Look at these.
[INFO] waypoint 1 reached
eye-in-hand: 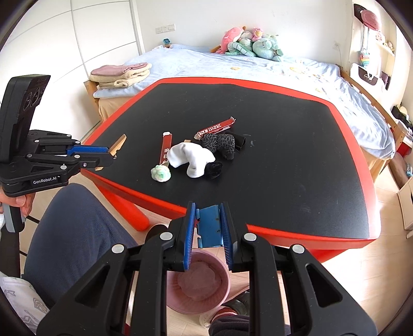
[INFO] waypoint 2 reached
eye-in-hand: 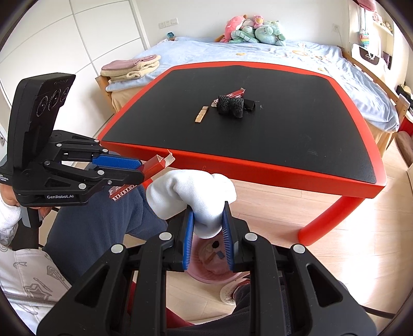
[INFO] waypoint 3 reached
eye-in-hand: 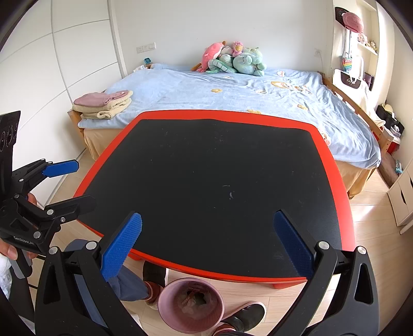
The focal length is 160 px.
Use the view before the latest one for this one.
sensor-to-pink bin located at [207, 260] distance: 21.7 inches
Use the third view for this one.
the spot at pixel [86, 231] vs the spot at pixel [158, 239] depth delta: 18.9 inches
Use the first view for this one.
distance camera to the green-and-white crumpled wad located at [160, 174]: 9.5 inches
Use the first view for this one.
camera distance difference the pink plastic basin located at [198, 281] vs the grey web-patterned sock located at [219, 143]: 9.5 inches
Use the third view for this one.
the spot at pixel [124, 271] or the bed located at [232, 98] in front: The spot at pixel [124, 271]
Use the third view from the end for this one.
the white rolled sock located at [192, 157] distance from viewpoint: 9.3 inches
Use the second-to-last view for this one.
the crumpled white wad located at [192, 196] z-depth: 4.2 inches
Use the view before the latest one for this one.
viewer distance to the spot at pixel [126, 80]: 31.9 inches
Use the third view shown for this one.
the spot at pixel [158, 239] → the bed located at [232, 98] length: 30.8 inches
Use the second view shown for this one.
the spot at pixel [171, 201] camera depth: 4.9 inches
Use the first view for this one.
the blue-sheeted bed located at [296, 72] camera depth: 33.8 inches
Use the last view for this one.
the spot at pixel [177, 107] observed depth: 28.9 inches
